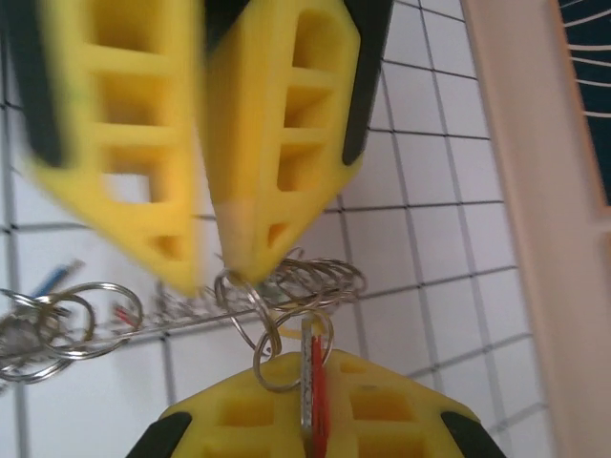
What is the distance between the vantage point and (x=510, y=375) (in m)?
0.514

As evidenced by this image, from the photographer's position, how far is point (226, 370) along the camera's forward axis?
0.337 metres

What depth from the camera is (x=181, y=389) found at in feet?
1.039

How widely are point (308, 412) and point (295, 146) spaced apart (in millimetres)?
50

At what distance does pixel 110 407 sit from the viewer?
290 millimetres

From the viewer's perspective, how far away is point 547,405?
0.542 m

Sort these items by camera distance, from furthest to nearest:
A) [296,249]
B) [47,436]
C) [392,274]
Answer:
[392,274]
[296,249]
[47,436]

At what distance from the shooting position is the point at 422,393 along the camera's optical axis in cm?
6.9

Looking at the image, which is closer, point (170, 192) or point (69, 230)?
point (170, 192)

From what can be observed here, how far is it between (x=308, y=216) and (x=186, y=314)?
27.6cm

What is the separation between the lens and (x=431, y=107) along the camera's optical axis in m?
0.532

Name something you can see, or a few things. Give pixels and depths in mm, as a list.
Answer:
- red key [318,392]: 68 mm

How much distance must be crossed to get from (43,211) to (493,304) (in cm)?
53.3

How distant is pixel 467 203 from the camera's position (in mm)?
533

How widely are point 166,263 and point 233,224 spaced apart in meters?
0.021

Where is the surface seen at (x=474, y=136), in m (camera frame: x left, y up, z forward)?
(-0.257, 0.145, 0.567)

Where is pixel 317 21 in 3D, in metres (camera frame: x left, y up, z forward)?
(-0.002, 0.040, 0.071)

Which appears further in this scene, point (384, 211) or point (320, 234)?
point (384, 211)
